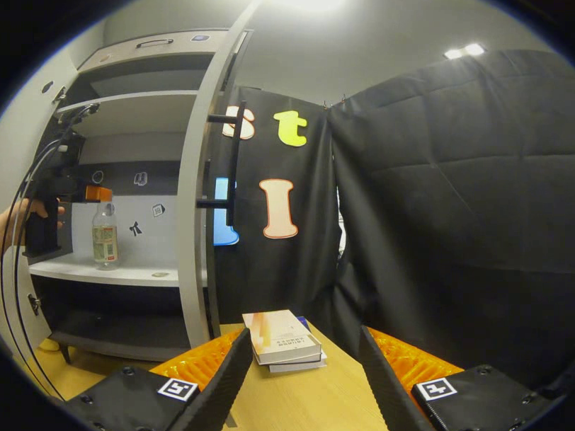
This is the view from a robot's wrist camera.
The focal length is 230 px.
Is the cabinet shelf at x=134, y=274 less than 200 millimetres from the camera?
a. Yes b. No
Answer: b
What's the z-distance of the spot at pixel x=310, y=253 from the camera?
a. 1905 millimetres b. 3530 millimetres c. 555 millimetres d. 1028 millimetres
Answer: d
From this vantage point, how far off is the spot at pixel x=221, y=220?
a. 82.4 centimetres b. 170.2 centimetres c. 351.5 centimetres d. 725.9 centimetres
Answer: a
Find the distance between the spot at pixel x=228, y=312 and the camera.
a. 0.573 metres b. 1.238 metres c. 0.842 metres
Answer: c
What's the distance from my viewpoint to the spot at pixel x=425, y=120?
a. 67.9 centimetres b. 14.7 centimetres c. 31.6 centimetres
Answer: a
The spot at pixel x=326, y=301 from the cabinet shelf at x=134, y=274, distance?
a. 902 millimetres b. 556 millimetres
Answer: a
